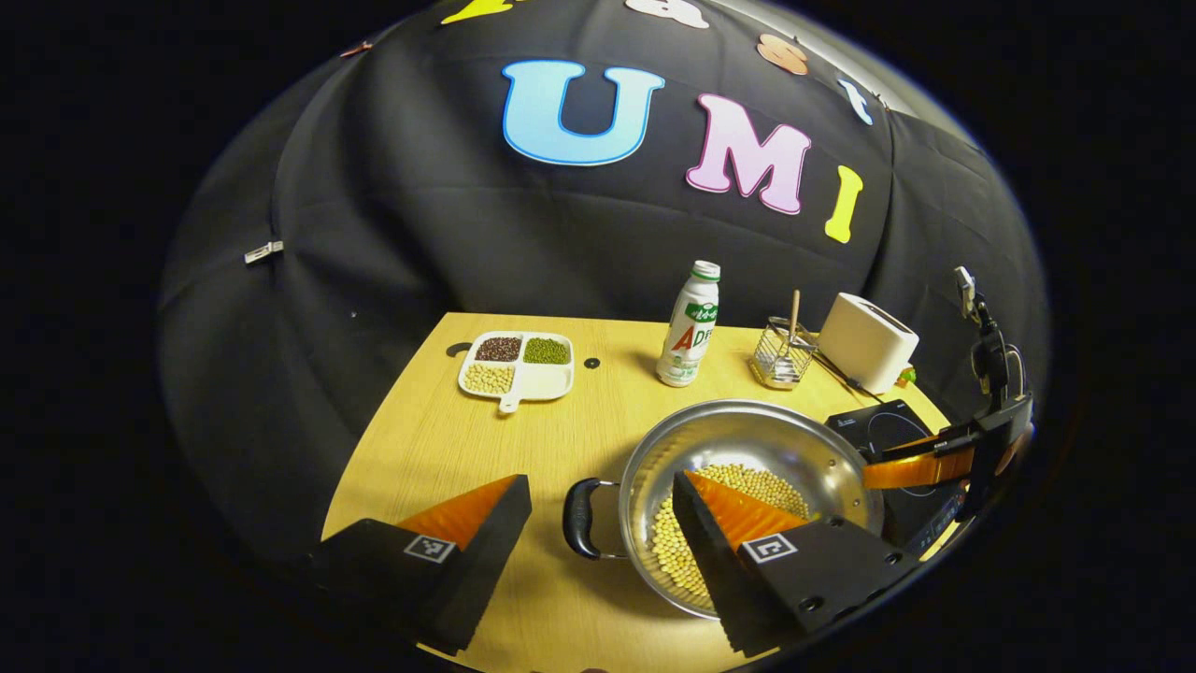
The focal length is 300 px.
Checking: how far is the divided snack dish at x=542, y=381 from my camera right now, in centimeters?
39.2 cm
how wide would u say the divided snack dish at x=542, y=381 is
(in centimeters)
16.2 cm
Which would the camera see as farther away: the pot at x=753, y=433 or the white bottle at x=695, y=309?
The white bottle
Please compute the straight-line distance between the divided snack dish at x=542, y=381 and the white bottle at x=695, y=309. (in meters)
0.229 m
